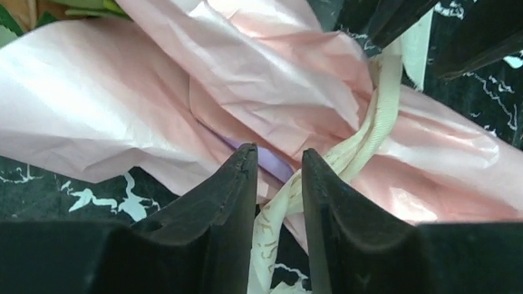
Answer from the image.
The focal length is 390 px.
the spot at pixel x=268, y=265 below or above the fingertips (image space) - Below.
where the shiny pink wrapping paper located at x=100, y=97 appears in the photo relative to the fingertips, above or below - Above.
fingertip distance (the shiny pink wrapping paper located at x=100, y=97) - 0.070 m.
